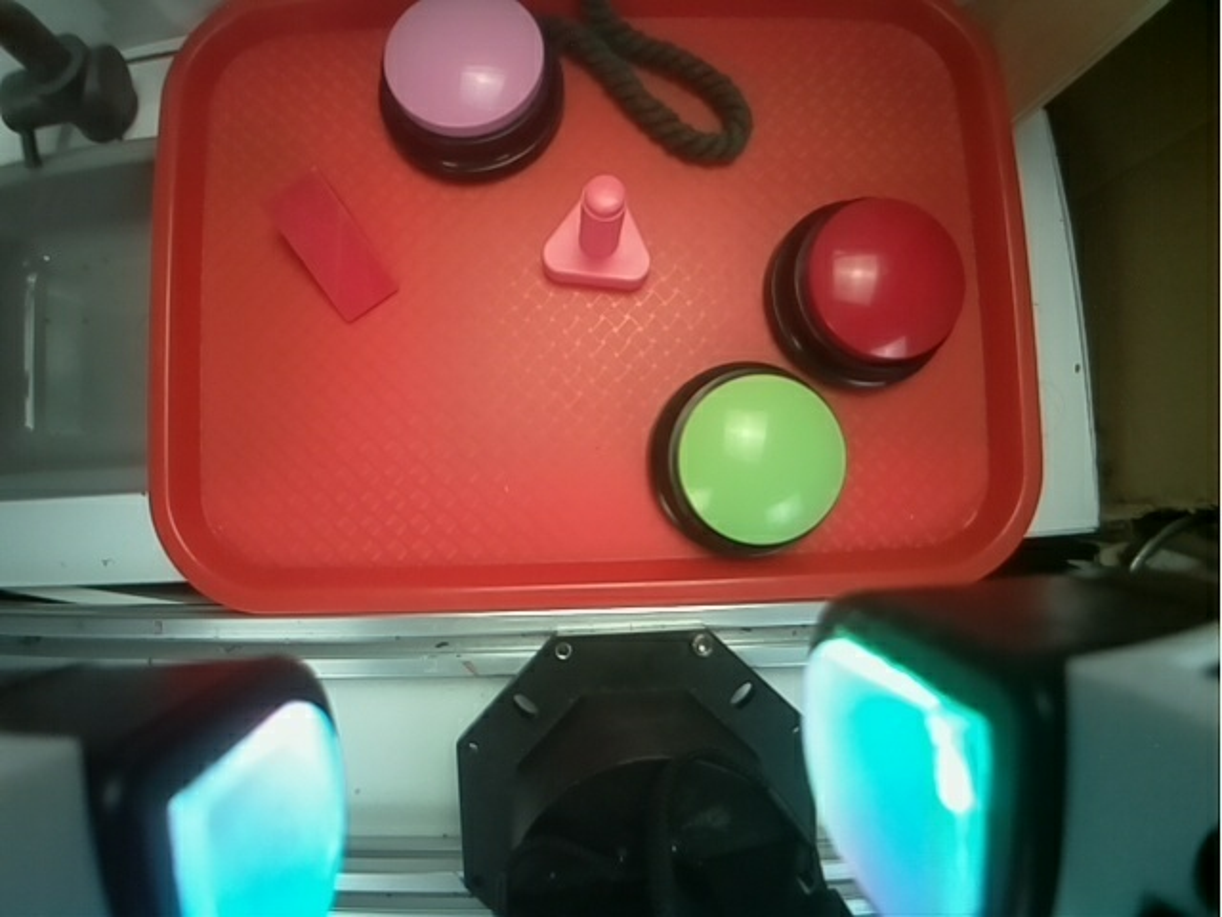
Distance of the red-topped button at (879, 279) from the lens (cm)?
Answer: The depth is 26.2 centimetres.
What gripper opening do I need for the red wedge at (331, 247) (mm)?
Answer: It's about 32 millimetres across.
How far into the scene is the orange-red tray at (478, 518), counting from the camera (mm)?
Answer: The depth is 293 millimetres.
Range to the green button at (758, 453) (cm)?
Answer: The green button at (758, 453) sits about 26.0 centimetres away.
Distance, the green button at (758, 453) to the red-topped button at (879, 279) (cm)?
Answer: Somewhere around 9.1 centimetres.
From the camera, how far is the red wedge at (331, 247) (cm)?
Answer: Somewhere near 28.6 centimetres.
